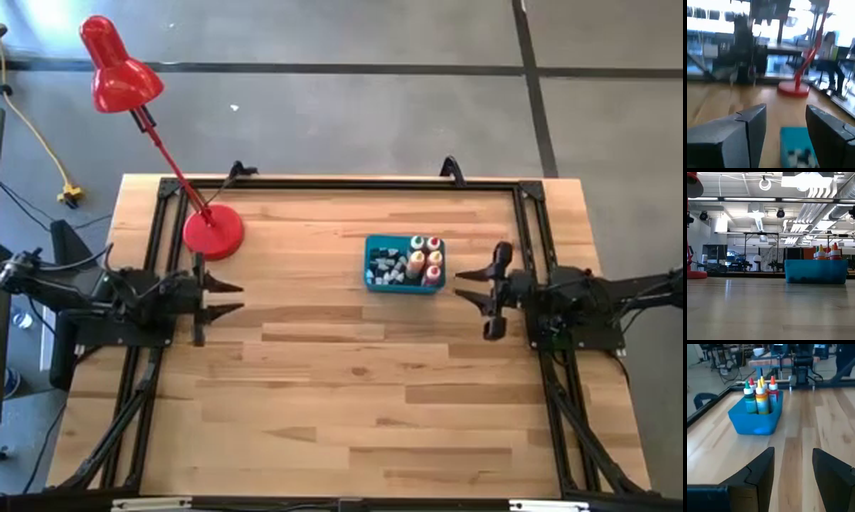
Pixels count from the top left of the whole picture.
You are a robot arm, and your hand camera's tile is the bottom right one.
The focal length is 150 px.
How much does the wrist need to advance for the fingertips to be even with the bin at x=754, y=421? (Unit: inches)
11.1 inches.
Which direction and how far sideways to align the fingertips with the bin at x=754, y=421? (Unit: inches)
Left by 3.3 inches.
